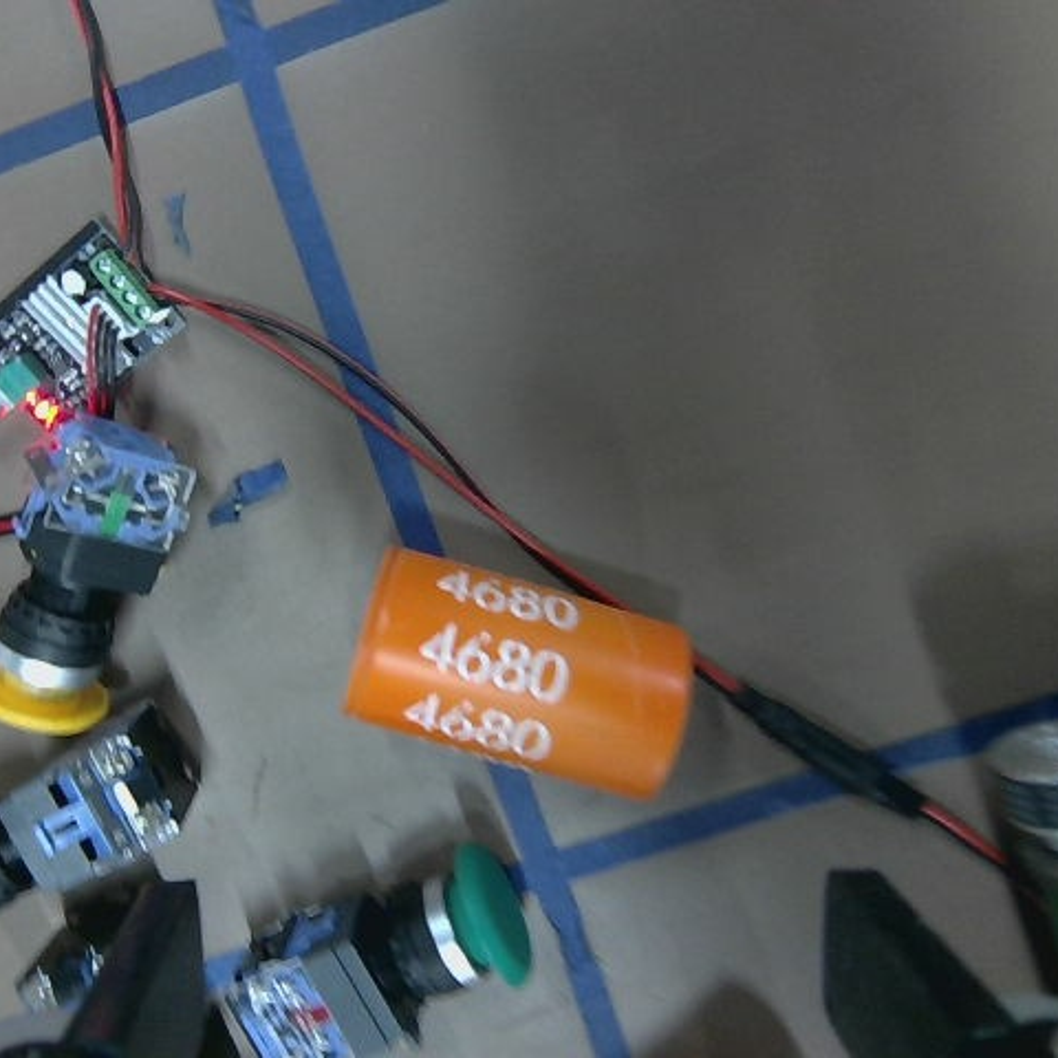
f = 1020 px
> The orange cylinder @ x=523, y=673 less wide than 0.03 m?
[A] No
[B] Yes
[A]
> How far off is the orange cylinder @ x=523, y=673 from whoever took this picture?
[A] 0.24 m
[B] 0.12 m
[A]
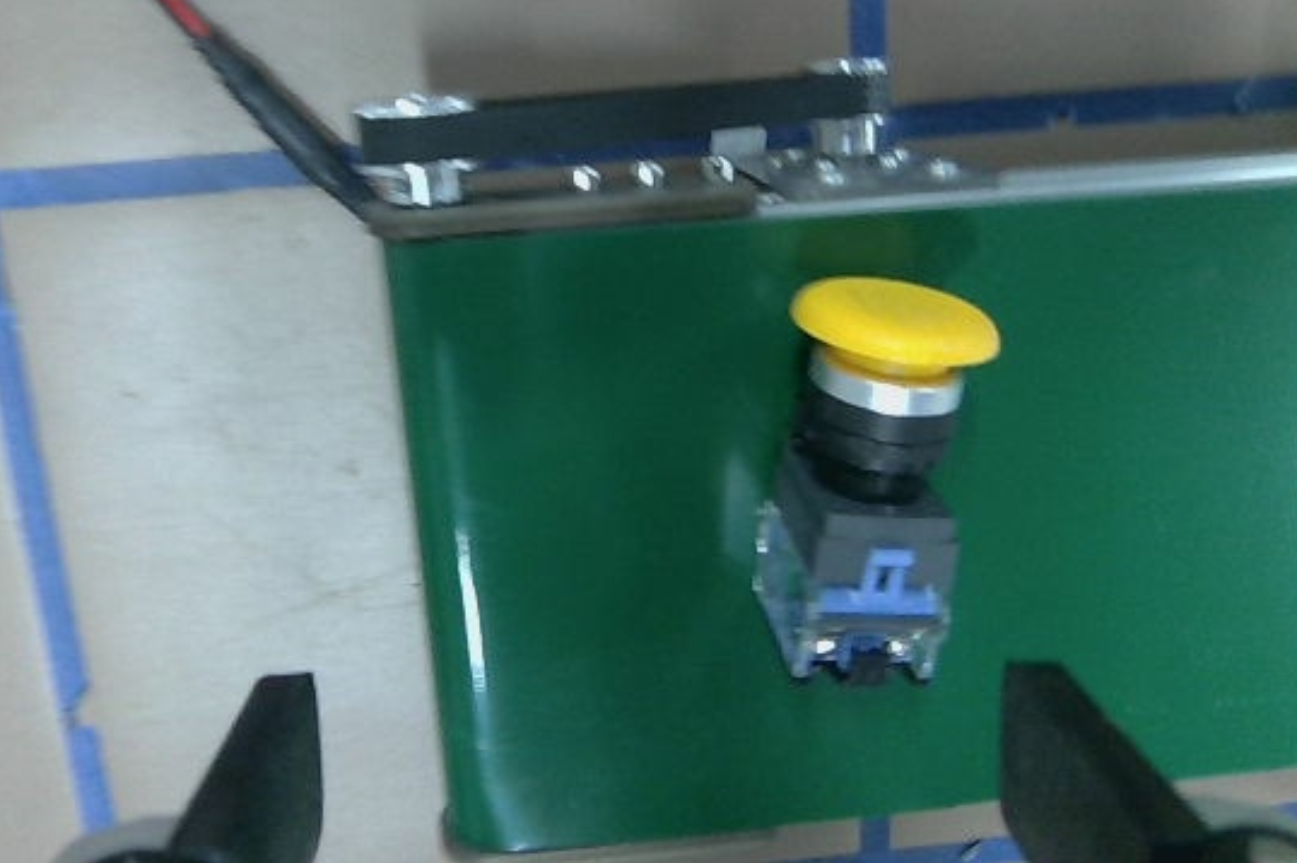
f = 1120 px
> The yellow button @ x=890, y=329 less wide than 0.009 m?
[A] No
[B] Yes
[A]
> How far off is the yellow button @ x=890, y=329 from whoever took this picture?
[A] 0.12 m
[B] 0.22 m
[B]
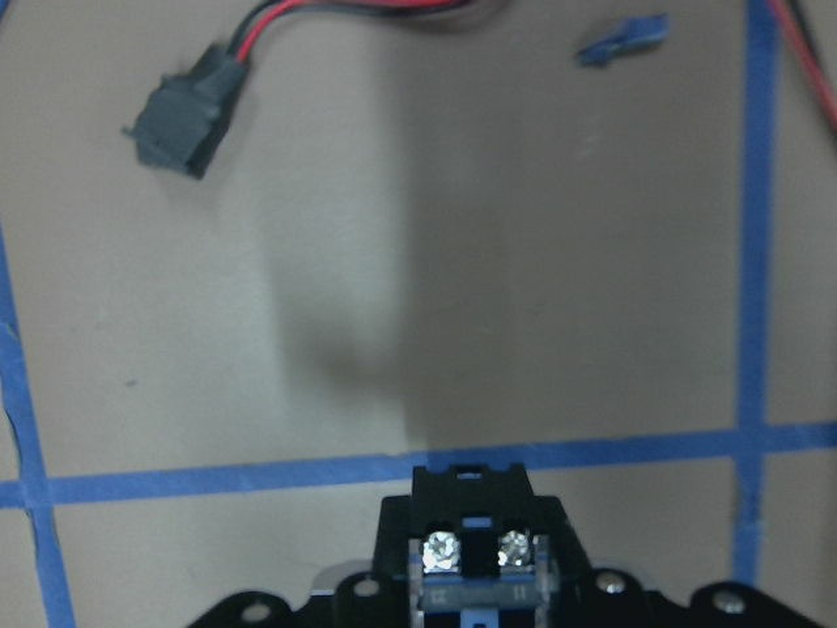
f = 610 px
> How far off is the black connector @ x=178, y=131 from whoever took this picture?
[A] 0.68 m
[B] 0.09 m
[C] 0.34 m
[D] 0.17 m
[D]
